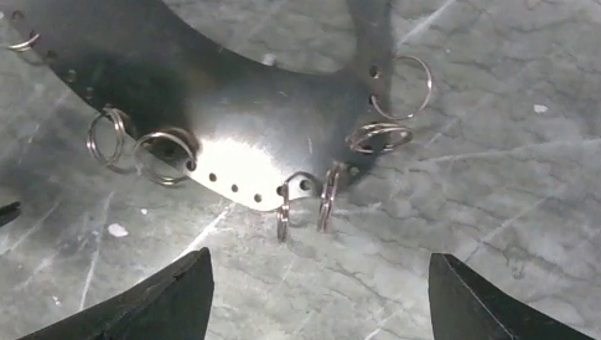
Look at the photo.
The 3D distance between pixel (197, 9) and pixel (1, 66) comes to 88 mm.
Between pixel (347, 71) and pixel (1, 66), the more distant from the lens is pixel (1, 66).
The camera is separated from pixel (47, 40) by 213 mm.
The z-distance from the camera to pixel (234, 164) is 210 mm.
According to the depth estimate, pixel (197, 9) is 206 mm from the camera.
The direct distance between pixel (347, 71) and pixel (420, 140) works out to 36 mm.
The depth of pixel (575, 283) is 189 mm.
